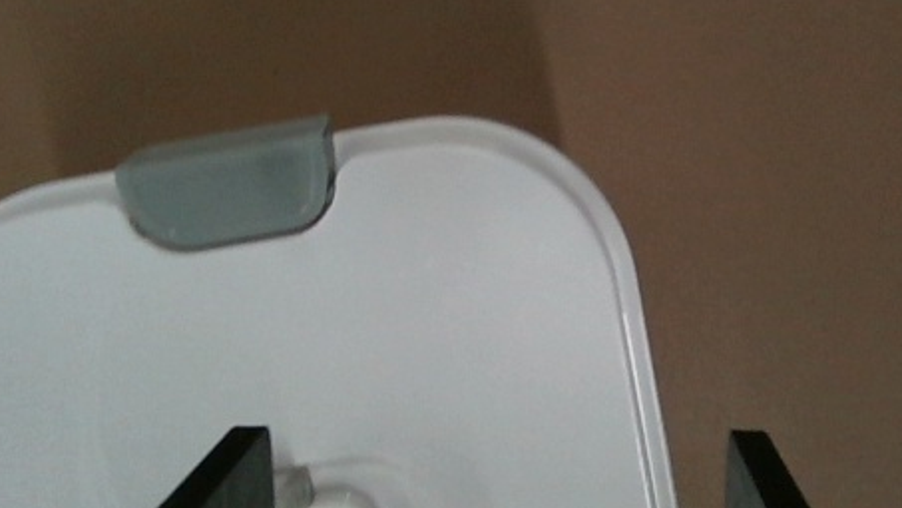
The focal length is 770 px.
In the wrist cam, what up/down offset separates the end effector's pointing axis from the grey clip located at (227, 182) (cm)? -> 5.6 up
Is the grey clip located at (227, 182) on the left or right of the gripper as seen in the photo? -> left
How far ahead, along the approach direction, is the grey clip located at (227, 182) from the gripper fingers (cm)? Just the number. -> 6.7
